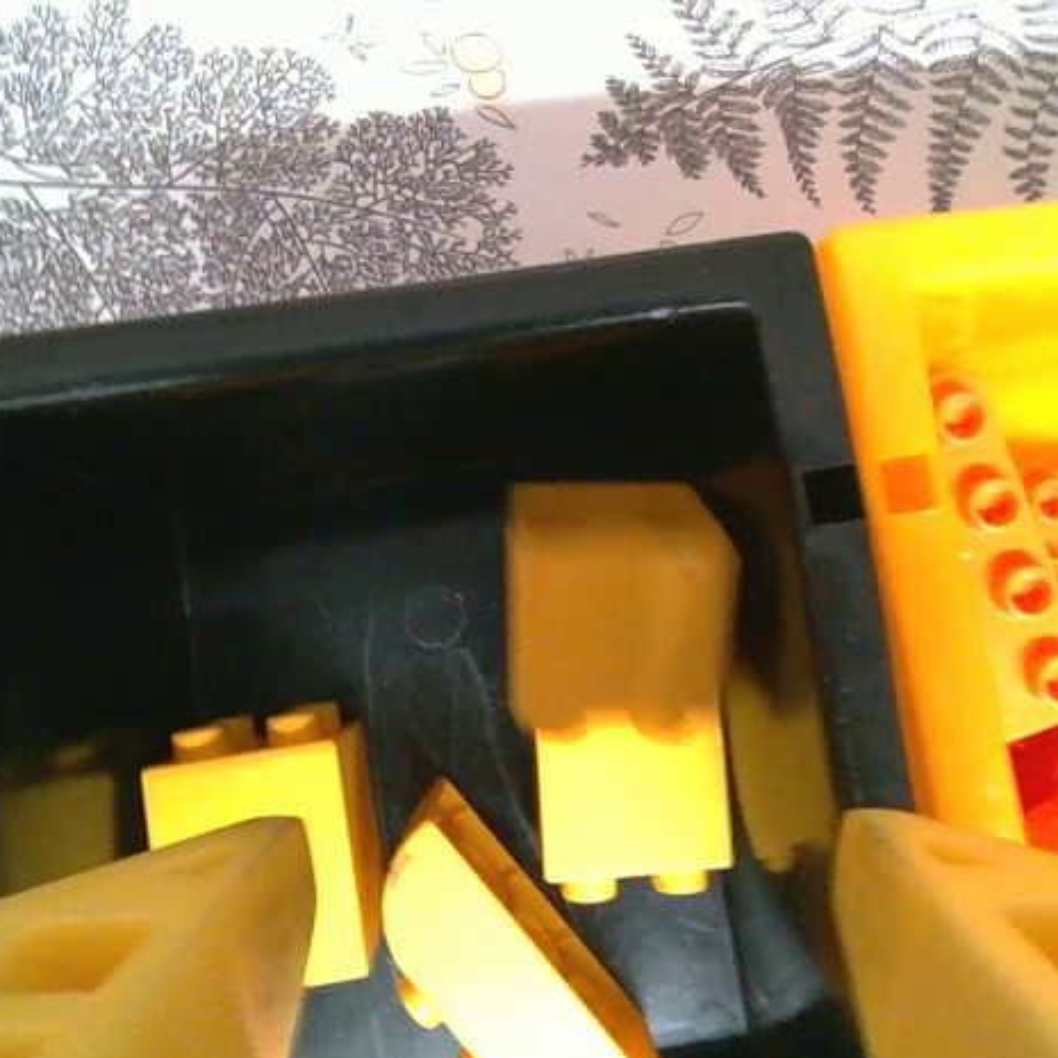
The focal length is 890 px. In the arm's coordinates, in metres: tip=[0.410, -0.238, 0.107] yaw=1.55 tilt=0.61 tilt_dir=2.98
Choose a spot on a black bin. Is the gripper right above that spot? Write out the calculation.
Black bin: pixel (346, 358)
Where the gripper would land: (543, 784)
Gap right in the picture ≈ -0.026 m
Gap up in the picture ≈ 0.057 m
Picture right, in the arm's axes = (cos(yaw), sin(yaw)) = (cos(1.55), sin(1.55)) = (0.021, 1.000)
Picture up, in the arm's axes = (-sin(yaw), cos(yaw)) = (-1.000, 0.021)
Move = gap right * picture right + gap up * picture up = -0.026 * (0.021, 1.000) + 0.057 * (-1.000, 0.021) = (-0.058, -0.025) m
New position = tip + move = (0.410, -0.238) + (-0.058, -0.025) = (0.352, -0.263) m
Length of the move = sqrt((-0.058)^2 + (-0.025)^2) = 0.063 m
Lined up (within 0.02 m)? 0.063 >= 0.02, so no
